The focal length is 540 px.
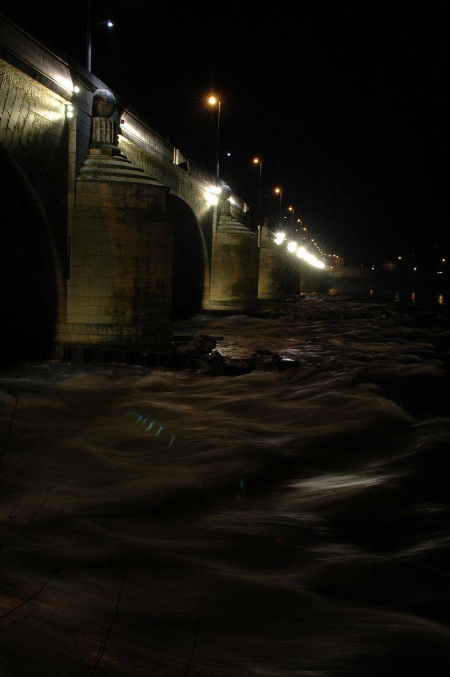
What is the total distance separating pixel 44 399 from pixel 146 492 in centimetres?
450

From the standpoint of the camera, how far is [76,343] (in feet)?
42.7

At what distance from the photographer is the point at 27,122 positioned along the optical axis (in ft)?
36.7

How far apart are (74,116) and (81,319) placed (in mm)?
4834

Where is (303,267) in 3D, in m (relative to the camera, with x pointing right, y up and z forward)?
(9.75, 8.89, 67.00)

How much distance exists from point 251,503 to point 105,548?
5.43ft

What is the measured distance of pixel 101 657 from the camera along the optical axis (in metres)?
2.05

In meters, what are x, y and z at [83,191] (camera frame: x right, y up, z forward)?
(-3.43, 3.56, 12.97)

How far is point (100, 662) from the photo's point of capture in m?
2.03

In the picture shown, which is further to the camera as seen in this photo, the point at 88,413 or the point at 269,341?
the point at 269,341

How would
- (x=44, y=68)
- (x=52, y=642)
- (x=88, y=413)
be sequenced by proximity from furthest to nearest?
(x=44, y=68), (x=88, y=413), (x=52, y=642)

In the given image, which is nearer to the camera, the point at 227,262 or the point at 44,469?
the point at 44,469

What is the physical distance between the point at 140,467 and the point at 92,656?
3.83 m

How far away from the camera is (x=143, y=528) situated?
4.17m

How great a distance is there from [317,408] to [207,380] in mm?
3003

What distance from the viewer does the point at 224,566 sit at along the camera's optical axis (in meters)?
3.43

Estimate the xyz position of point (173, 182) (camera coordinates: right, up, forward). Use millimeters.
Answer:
(-2095, 6335, 21719)

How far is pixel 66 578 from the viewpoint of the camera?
2912mm

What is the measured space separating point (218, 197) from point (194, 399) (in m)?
21.2

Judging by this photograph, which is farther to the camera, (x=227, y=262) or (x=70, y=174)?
(x=227, y=262)

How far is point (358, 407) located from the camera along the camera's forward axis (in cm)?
871

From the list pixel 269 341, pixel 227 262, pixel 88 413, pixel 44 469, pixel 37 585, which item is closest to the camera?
pixel 37 585

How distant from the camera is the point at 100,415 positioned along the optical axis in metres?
8.38
